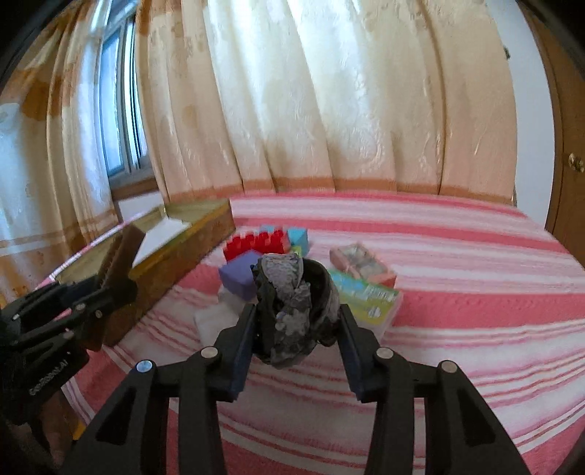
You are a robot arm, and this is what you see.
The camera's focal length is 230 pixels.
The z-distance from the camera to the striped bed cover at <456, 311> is 162 millimetres.
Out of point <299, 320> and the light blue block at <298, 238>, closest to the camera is point <299, 320>.
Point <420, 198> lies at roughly 441 millimetres from the camera.
